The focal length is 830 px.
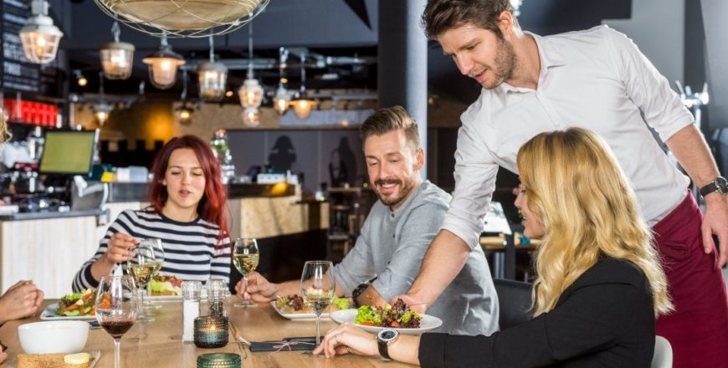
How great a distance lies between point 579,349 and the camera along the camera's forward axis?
164 centimetres

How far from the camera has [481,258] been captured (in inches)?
109

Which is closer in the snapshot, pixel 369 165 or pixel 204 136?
pixel 369 165

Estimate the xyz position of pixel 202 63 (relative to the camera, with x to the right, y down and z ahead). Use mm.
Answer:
(-1850, -1372, 9453)

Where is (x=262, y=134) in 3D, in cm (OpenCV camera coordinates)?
(-221, -108, 1802)

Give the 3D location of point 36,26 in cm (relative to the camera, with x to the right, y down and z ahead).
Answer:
(-283, -136, 714)

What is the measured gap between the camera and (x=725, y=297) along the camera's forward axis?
2.38m

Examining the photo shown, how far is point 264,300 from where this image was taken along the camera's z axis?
279 centimetres

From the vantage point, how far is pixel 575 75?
2441mm

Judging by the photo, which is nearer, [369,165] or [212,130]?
[369,165]

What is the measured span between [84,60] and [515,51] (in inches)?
438

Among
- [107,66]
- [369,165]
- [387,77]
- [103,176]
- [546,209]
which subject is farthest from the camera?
[107,66]

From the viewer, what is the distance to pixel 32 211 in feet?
19.2

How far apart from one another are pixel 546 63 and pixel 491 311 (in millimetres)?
835

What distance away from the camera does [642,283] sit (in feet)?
5.44

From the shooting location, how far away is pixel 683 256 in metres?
2.35

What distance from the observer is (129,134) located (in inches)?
699

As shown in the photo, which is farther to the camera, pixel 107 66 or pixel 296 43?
pixel 296 43

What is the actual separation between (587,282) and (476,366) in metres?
0.29

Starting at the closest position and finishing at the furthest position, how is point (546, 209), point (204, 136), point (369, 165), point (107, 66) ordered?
point (546, 209) → point (369, 165) → point (107, 66) → point (204, 136)

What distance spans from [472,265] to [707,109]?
572 cm

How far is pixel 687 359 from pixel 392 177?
1.14 m

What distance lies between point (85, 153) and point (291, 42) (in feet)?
15.5
